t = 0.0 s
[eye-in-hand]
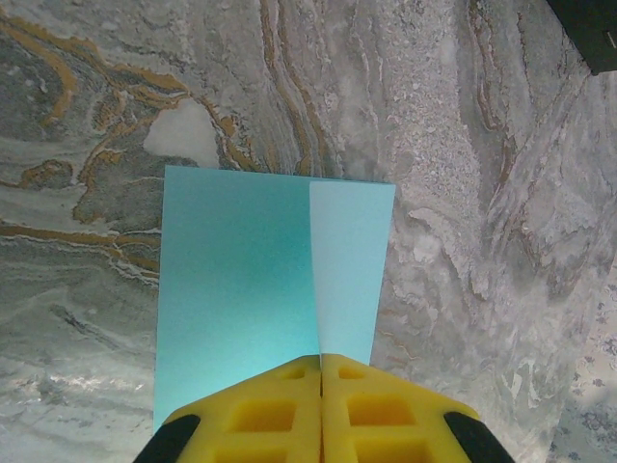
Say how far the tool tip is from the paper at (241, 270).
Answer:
About 0.042 m.
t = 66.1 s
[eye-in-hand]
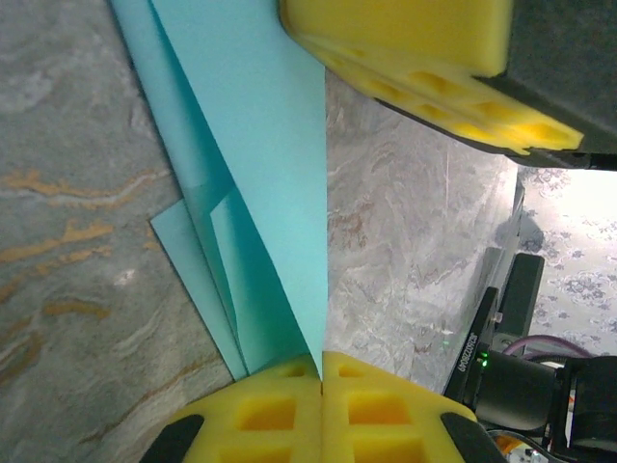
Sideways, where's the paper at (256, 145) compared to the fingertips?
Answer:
Left 0.012 m.
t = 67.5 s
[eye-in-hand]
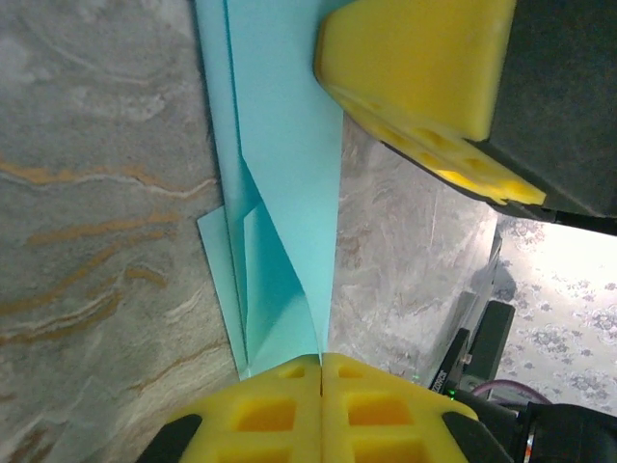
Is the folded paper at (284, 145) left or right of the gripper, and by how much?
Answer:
Left 0.008 m.
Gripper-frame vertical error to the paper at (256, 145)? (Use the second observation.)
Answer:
Up 0.056 m.
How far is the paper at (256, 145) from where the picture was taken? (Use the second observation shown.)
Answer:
About 0.069 m.
